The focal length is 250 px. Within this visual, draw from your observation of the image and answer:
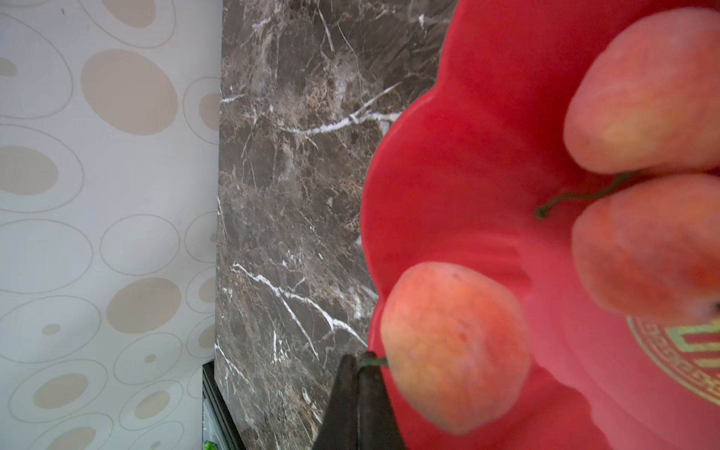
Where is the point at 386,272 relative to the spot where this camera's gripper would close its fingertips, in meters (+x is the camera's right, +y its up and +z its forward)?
(0.013, 0.029, 0.027)

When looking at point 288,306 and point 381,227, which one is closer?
point 381,227

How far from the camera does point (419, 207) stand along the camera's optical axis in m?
0.12

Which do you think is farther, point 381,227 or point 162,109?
point 162,109

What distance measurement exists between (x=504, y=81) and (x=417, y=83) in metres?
0.07

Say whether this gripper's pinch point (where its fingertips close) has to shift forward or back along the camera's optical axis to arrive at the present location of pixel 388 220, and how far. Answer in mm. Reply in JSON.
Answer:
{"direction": "forward", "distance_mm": 27}

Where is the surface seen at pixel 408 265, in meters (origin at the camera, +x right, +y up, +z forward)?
(0.024, -0.019, 0.122)

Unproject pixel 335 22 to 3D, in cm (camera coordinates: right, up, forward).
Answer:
(-1.9, 15.1, 20.3)

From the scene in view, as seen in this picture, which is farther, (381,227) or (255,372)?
(255,372)

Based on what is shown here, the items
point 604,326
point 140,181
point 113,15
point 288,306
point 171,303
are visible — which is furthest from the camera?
point 171,303

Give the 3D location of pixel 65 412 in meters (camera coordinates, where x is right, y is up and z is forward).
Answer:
(-0.496, -0.297, 0.425)

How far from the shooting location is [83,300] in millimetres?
400

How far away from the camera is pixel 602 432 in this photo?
10.5 centimetres

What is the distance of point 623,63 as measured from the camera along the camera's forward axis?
67 mm

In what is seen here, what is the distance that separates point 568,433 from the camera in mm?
108

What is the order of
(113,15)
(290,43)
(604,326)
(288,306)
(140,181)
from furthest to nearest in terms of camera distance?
(140,181), (113,15), (288,306), (290,43), (604,326)

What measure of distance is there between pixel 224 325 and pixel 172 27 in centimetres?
45.2

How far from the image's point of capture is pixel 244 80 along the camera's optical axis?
32.4 cm

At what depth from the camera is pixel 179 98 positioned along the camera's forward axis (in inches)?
16.03

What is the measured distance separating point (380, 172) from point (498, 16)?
0.07 m

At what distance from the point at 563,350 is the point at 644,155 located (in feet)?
0.27

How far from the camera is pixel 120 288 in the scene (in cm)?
42.9

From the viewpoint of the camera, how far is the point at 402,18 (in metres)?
0.16

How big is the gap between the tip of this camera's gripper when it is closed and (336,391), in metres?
0.02

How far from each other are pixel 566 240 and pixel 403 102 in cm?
11.5

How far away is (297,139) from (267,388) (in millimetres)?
309

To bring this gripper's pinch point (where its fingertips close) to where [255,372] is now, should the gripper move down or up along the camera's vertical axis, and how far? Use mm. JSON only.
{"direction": "down", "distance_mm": 153}
